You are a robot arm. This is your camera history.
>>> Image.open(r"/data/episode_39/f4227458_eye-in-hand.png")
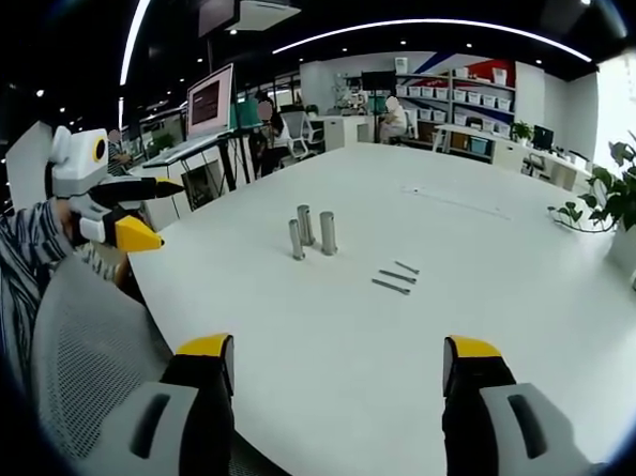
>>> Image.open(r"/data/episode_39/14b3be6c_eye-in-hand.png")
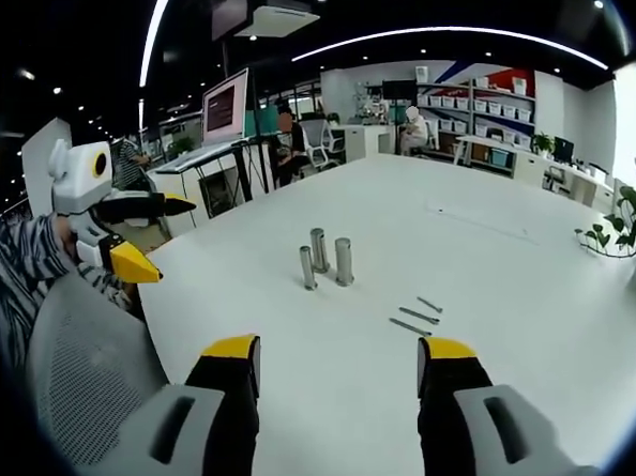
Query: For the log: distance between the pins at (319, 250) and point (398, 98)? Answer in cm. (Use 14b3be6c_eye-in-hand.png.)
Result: 399.6 cm
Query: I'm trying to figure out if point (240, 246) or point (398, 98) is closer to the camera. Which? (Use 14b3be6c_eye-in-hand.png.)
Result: point (240, 246)
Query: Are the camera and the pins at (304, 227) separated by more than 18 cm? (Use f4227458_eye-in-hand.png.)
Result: yep
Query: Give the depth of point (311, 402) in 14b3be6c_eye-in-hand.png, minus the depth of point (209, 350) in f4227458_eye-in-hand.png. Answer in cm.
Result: 8.2 cm
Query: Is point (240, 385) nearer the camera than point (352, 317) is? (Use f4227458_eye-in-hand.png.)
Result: yep
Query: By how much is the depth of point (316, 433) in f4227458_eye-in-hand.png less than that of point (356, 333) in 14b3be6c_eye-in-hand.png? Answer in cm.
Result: 9.6 cm
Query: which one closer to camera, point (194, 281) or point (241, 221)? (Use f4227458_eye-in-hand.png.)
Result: point (194, 281)
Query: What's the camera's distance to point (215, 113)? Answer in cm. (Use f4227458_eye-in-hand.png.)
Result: 64.3 cm
